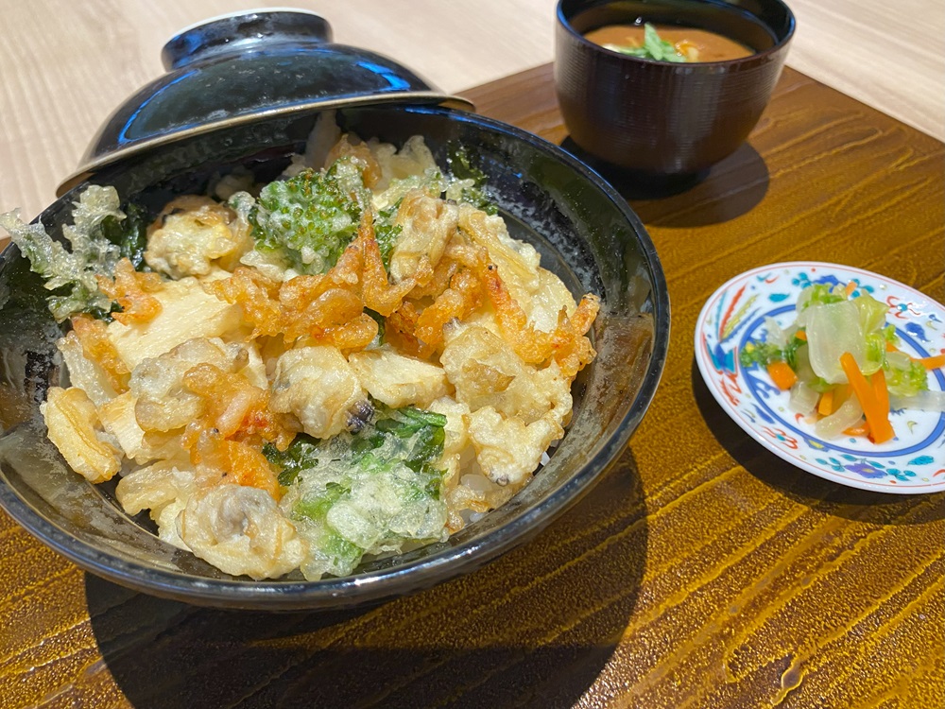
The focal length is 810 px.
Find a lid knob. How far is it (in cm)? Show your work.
Location: (244, 34)
Endpoints: (161, 51), (327, 21)
Size in the image = √((327 − 161)² + (51 − 21)²) = 169 px
Real size ≈ 5.8 cm
Distance = focal length × real size / size in the image = 810 × 5.8 / 169 = 27.8 cm
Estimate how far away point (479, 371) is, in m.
0.218
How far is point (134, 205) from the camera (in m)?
0.263
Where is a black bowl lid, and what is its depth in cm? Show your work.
Location: (249, 83)
Endpoints: (60, 185), (465, 100)
Size in the image = √((465 − 60)² + (185 − 100)²) = 414 px
Real size ≈ 12.8 cm
Distance = focal length × real size / size in the image = 810 × 12.8 / 414 = 25.0 cm
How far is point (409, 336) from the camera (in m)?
0.239
